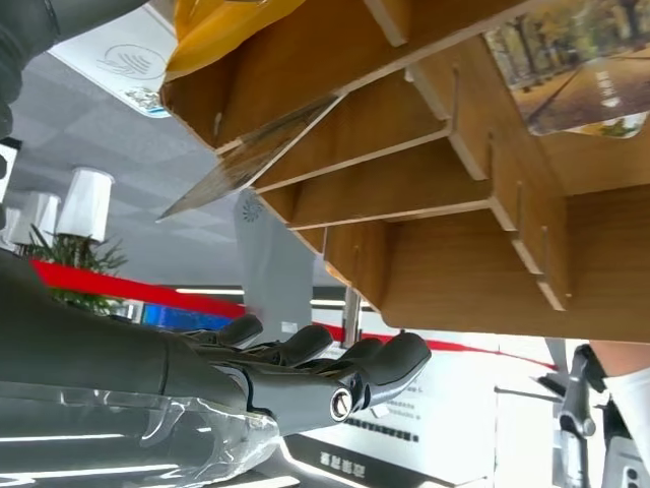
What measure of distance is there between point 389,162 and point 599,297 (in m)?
0.10

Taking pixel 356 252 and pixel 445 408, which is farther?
pixel 445 408

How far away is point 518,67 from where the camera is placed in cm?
15.5

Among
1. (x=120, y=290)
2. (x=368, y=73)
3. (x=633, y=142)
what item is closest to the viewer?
(x=368, y=73)

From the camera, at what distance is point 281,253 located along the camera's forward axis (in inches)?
51.09

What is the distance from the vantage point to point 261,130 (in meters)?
0.17

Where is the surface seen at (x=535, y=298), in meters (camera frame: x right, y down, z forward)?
(0.091, 0.024, 0.202)

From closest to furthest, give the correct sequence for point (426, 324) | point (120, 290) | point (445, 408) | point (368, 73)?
1. point (368, 73)
2. point (426, 324)
3. point (120, 290)
4. point (445, 408)

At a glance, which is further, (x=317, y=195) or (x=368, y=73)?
(x=317, y=195)

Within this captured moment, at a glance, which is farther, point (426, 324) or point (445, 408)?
point (445, 408)

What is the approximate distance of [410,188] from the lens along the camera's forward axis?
0.17m

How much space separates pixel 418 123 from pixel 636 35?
64 mm

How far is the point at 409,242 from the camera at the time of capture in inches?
10.23

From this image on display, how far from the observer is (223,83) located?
0.19 m

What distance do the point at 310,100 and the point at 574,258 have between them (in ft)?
0.42

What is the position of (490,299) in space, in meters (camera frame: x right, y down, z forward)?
(0.077, 0.026, 0.217)

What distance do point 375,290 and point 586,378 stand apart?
1765 mm

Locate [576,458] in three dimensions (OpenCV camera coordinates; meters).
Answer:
(0.901, 0.769, 1.678)

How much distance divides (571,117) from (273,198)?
122 mm

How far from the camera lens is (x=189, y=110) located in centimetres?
18.2

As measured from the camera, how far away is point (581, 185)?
0.19 m

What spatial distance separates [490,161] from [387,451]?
16.231 ft

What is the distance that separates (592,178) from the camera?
186mm
